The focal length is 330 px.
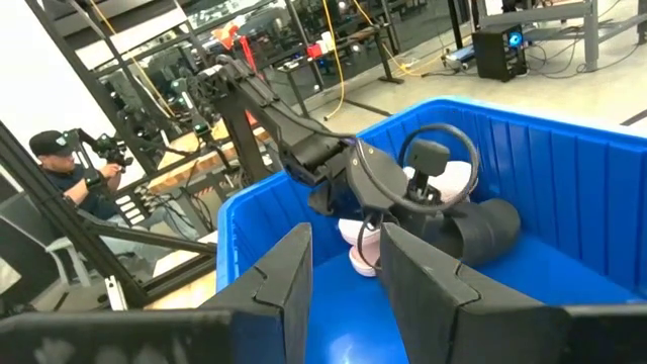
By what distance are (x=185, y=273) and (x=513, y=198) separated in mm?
714

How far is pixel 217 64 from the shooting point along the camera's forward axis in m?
0.496

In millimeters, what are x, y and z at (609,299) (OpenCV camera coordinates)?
(327, 136, 371)

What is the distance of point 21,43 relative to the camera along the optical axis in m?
2.041

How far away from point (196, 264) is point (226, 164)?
39.10 inches

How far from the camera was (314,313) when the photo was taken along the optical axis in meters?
0.534

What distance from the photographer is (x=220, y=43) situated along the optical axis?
180.9 cm

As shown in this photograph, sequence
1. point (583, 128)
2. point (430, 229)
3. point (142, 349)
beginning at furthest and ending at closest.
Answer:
point (430, 229)
point (583, 128)
point (142, 349)

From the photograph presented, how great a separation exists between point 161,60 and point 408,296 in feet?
17.466

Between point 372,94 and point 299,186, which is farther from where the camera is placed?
point 372,94

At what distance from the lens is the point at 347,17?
4.738m

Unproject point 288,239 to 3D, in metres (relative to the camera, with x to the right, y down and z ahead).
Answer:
(-0.009, 0.016, 0.089)

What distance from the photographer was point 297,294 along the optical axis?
68 millimetres

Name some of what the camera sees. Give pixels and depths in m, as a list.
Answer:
- black slide (483, 228): 0.440 m

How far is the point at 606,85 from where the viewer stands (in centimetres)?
252.5

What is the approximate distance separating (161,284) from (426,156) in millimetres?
700

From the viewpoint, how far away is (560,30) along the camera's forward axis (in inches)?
120.44

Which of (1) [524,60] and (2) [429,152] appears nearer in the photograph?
(2) [429,152]
